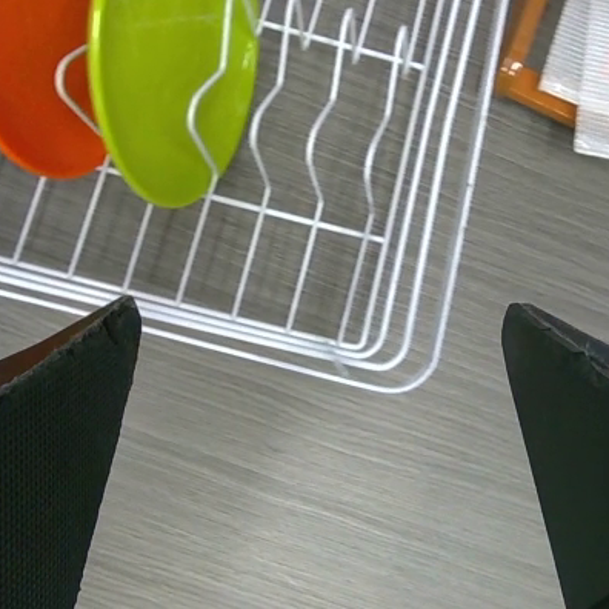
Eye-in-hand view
gripper close to the dish rack seen at (x=314, y=263): should it move right or left to line up?
left

Moving forward 7 cm, would the gripper's fingertips go farther than the dish rack seen at (x=314, y=263)? Answer yes or no.
no

